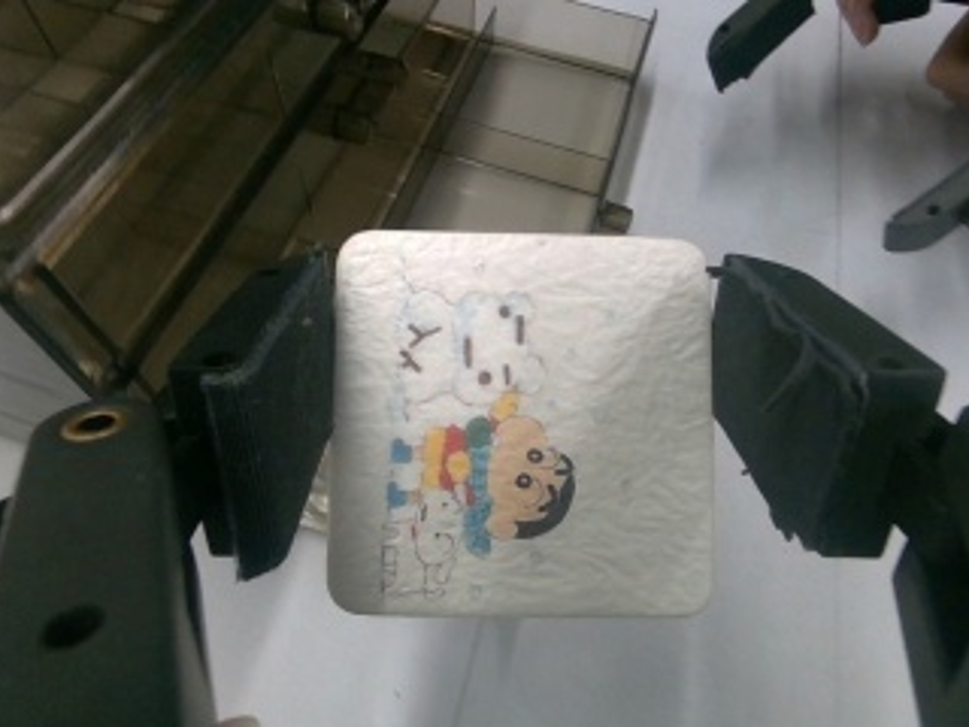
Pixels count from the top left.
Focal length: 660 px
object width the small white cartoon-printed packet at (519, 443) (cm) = 5.1
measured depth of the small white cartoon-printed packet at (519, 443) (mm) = 88
